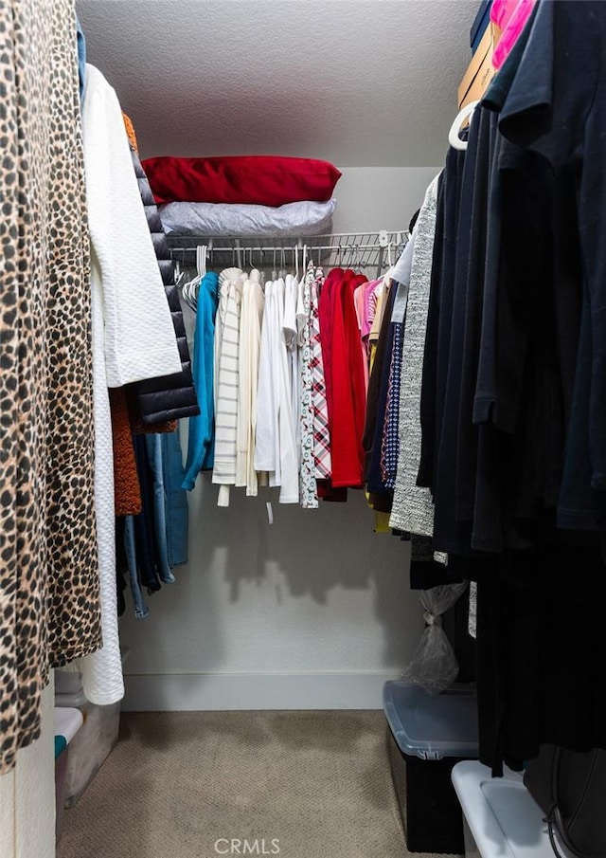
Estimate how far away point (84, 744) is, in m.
1.687
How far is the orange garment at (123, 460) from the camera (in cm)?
99.5
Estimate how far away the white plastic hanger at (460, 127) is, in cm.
95.3
